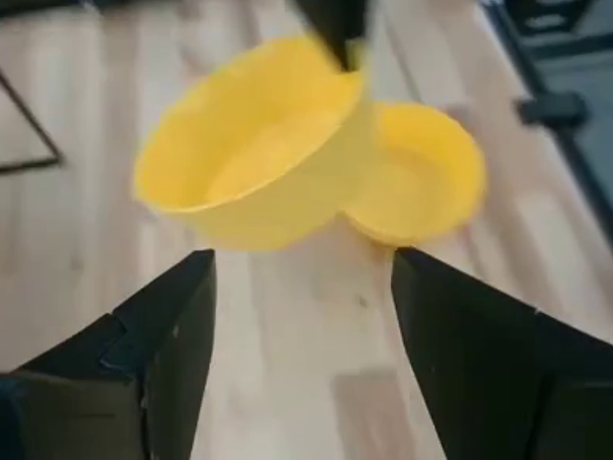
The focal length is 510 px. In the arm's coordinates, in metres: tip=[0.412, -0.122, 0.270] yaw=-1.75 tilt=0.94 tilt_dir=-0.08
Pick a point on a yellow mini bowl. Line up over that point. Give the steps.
Yellow mini bowl: at (257, 152)
Where the gripper would land: (339, 441)
Gap right in the image ≈ -0.031 m
Gap up in the image ≈ 0.125 m
Image right, in the arm's axes = (cos(yaw), sin(yaw)) = (cos(-1.75), sin(-1.75)) = (-0.178, -0.984)
Image up, in the arm's axes = (-sin(yaw), cos(yaw)) = (0.984, -0.178)
Move = gap right × image right + gap up × image up = -0.031 × (-0.178, -0.984) + 0.125 × (0.984, -0.178) = (0.129, 0.008) m
Goal = tip + move = (0.412, -0.122) + (0.129, 0.008) = (0.541, -0.114) m
Distance to move = √(0.129² + 0.008²) = 0.129 m
Already lined up (within 0.02 m)? 0.129 ≥ 0.02, so no
